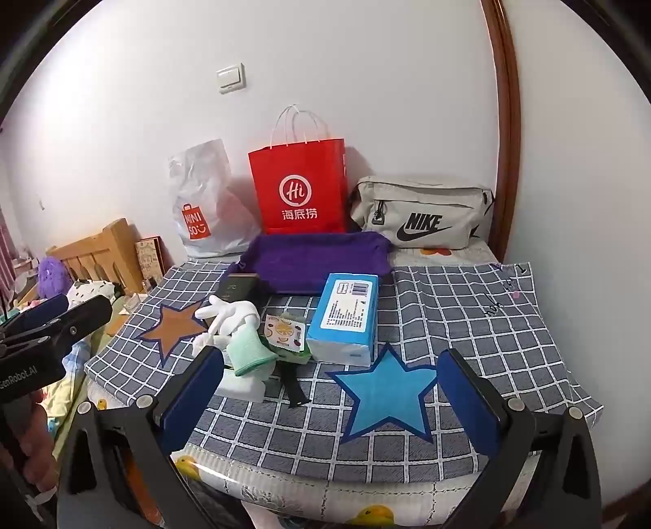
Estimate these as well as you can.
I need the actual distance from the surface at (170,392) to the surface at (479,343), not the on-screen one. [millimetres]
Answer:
417 mm
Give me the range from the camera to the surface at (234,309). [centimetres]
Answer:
34 cm
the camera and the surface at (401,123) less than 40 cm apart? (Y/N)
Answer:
N
